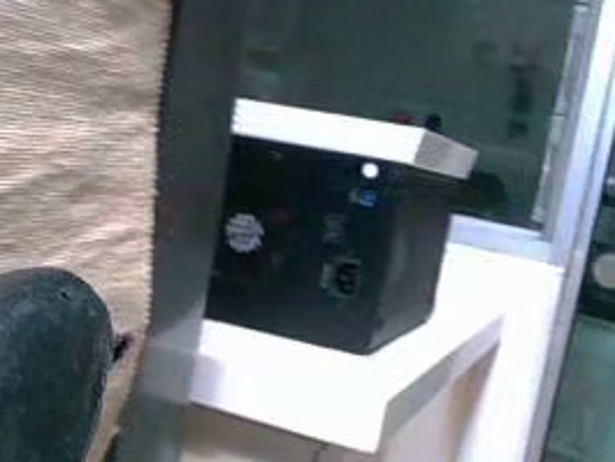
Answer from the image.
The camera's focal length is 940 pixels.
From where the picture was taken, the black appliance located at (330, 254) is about 27.2 in away.
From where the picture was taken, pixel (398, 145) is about 26.5 in away.
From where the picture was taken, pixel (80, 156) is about 13.2 in away.
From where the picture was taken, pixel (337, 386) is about 22.9 in away.
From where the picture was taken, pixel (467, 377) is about 40.0 in away.
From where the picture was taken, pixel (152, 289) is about 16.2 in away.
